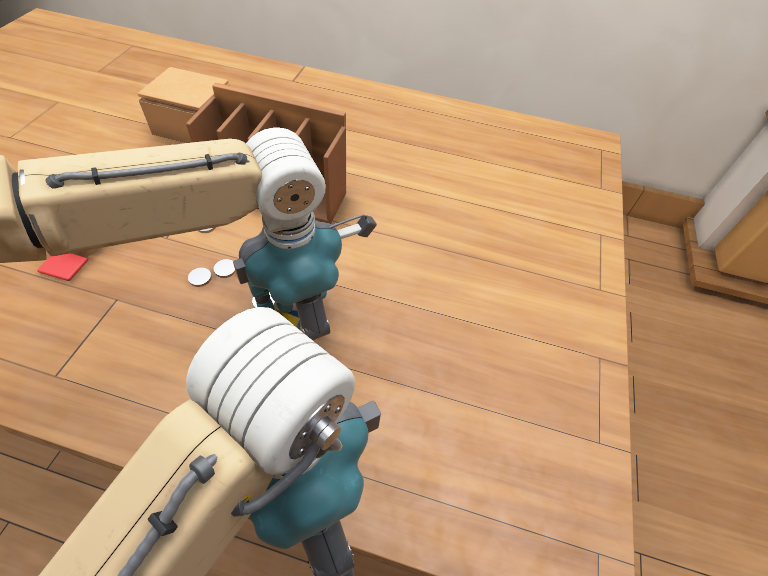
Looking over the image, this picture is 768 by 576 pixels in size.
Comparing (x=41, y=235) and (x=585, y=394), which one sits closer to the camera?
(x=41, y=235)

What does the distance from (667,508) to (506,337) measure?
1037 millimetres

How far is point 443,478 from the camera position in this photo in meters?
0.602

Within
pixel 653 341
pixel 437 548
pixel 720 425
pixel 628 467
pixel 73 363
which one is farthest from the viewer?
pixel 653 341

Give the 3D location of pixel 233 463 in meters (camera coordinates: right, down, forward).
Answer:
(-0.076, 0.088, 0.233)

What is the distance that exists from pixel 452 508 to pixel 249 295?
441 millimetres

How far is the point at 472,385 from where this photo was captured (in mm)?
683

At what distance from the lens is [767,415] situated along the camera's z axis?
5.042ft

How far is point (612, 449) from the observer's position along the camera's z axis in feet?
2.095

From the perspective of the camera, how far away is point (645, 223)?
205.8 centimetres

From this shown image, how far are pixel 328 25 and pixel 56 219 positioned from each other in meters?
1.760

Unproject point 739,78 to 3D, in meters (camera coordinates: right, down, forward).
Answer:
(1.212, -0.714, 1.574)

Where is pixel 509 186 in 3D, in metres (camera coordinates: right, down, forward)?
(0.260, -0.210, 0.957)

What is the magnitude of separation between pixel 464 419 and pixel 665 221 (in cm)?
186.2

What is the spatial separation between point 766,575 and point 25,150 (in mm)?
2080

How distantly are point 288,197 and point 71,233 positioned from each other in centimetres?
19.0

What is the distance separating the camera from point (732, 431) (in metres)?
1.495

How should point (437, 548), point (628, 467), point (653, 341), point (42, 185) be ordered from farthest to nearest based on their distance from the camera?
1. point (653, 341)
2. point (628, 467)
3. point (437, 548)
4. point (42, 185)

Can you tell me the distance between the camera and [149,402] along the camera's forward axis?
0.638m

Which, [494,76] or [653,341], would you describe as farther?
[494,76]

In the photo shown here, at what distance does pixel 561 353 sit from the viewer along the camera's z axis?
725mm

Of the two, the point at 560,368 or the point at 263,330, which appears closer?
the point at 263,330

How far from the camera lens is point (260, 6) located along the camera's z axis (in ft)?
6.087
